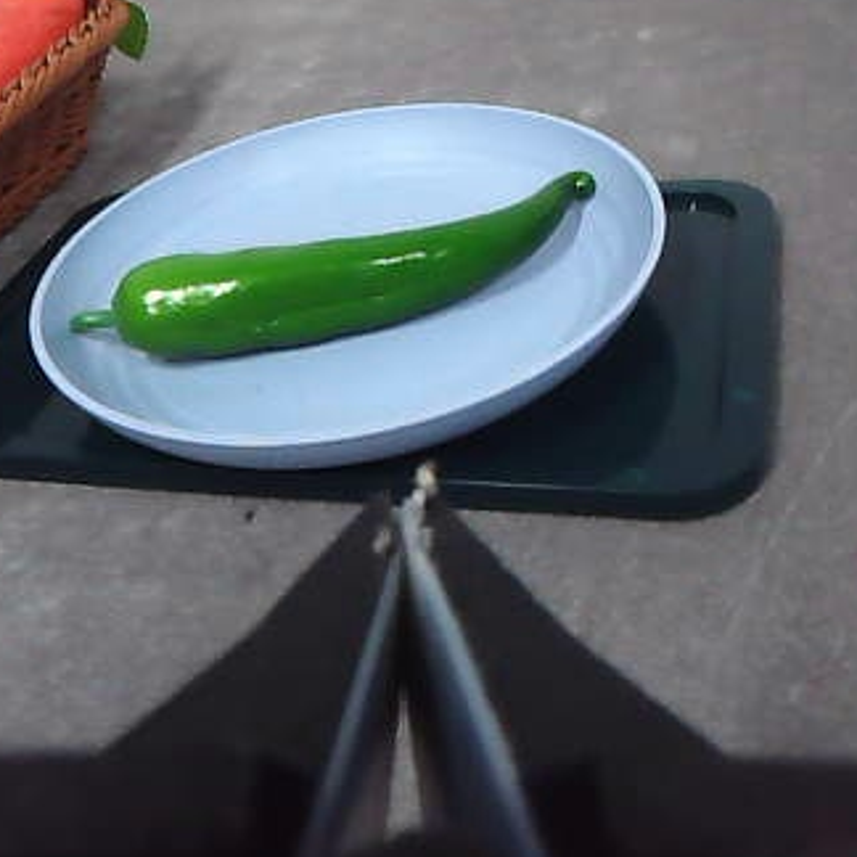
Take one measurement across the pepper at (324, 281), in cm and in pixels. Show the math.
Actual size ≈ 15.2 cm
Edge pixels: (76, 333), (545, 236)
Apparent size = √((545 − 76)² + (333 − 236)²) = 479 px
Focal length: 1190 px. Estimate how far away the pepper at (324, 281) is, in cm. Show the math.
Distance = focal length × actual size ÷ apparent size = 1190 × 15.2 ÷ 479 = 37.8 cm
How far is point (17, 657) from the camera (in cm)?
29.2
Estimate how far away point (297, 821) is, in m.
0.070
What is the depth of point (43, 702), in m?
0.279
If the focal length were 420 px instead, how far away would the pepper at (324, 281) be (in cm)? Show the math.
Distance = focal length × actual size ÷ apparent size = 420 × 15.2 ÷ 479 = 13.3 cm
